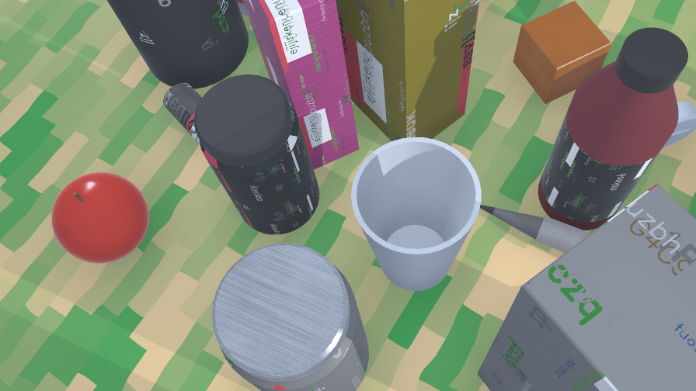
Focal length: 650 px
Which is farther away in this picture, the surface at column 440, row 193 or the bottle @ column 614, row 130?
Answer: the surface at column 440, row 193
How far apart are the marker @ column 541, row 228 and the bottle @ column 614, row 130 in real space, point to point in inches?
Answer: about 4.2 inches
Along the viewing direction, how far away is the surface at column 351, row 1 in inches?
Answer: about 15.2 inches
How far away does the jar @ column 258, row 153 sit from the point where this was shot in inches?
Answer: about 14.2 inches
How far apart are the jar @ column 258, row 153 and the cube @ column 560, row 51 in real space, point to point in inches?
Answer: about 9.2 inches
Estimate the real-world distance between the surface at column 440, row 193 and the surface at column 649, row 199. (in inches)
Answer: about 6.6 inches
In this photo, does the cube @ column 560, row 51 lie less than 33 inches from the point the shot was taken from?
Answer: yes
